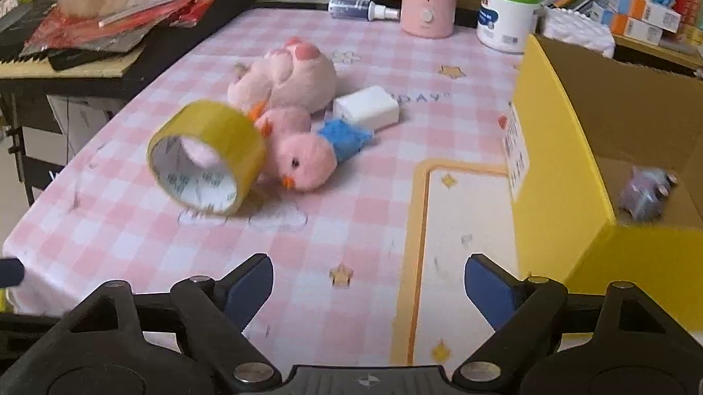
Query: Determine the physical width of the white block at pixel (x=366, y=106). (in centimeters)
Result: Roughly 6 cm.
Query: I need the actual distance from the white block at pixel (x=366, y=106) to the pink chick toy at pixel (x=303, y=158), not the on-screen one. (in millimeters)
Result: Roughly 104 mm.
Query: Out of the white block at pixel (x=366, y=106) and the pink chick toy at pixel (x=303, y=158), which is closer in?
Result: The pink chick toy.
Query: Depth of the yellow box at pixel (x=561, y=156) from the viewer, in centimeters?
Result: Roughly 21 cm.
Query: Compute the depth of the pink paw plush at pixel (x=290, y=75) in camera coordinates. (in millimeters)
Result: Roughly 345 mm.
